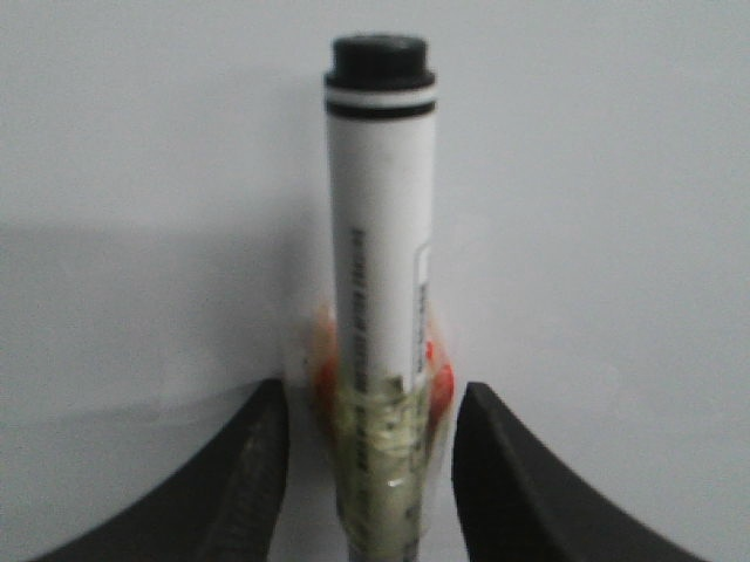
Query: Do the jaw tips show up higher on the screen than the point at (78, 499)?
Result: yes
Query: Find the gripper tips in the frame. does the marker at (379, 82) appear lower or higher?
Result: higher
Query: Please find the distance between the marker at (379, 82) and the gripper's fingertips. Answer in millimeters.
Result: 69 millimeters
